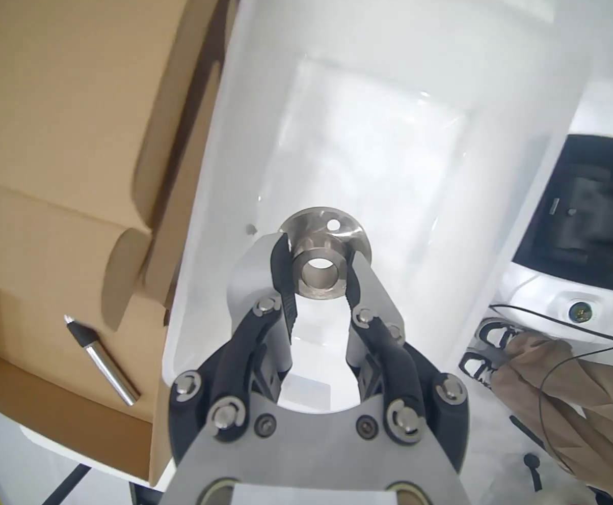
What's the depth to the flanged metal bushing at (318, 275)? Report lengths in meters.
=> It's 0.138 m away.
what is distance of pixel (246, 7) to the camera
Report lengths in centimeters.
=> Approximately 13.3 cm.
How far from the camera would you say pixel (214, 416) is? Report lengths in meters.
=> The depth is 0.059 m.
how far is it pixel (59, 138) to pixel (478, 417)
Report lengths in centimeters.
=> About 151.9 cm, straight-line.
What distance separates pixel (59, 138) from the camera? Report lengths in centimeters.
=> Close to 14.4 cm.
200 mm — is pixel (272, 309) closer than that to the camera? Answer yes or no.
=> yes
